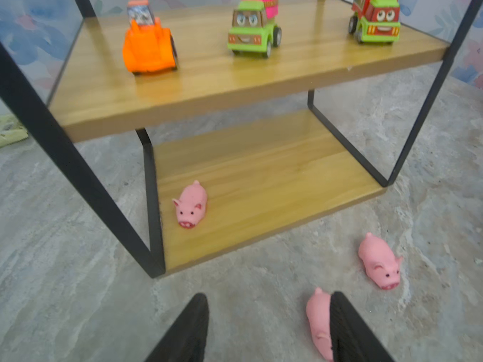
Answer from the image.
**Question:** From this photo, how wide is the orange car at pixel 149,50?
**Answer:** 0.03 m

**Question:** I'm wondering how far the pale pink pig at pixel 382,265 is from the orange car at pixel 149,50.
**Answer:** 0.25 m

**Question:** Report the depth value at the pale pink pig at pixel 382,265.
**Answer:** 0.22 m

